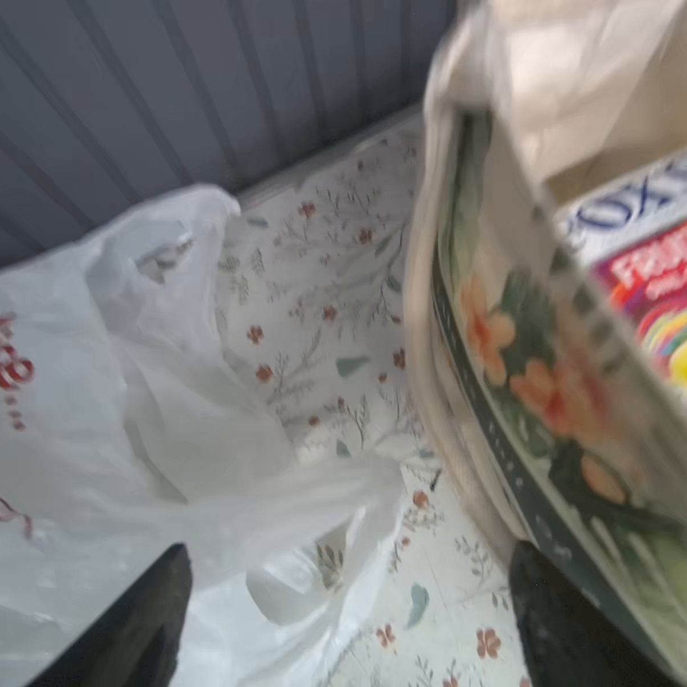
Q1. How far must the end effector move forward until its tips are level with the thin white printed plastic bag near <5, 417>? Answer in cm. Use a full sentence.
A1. Moving straight along its axis, the tool tip reaches the level of the thin white printed plastic bag near <5, 417> after 13.2 centimetres.

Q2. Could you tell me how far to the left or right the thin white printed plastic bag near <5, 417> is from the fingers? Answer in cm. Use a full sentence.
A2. Laterally, the thin white printed plastic bag near <5, 417> lies away from the gripper tips by 20.5 centimetres left.

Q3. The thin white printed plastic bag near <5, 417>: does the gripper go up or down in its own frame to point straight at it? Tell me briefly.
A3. It's down.

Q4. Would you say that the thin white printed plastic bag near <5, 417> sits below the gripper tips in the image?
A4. No.

